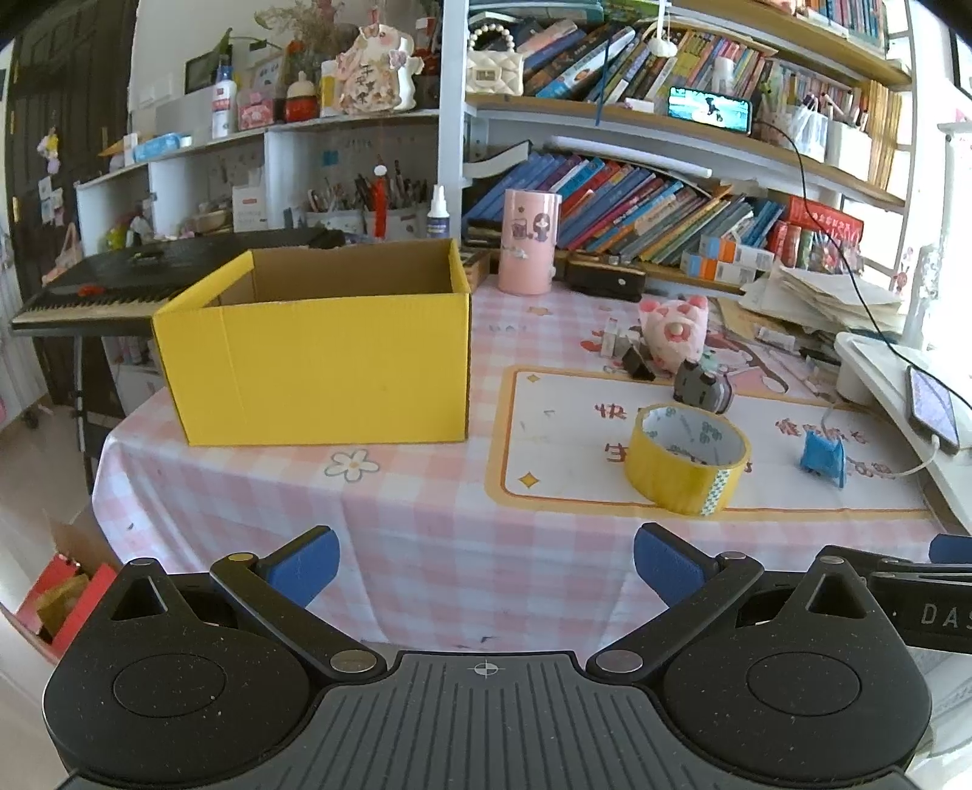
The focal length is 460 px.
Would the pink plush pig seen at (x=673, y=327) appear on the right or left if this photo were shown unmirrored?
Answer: right
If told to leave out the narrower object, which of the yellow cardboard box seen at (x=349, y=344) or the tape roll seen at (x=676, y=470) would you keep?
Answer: the yellow cardboard box
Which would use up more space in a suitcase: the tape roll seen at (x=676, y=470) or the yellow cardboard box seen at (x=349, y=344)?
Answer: the yellow cardboard box
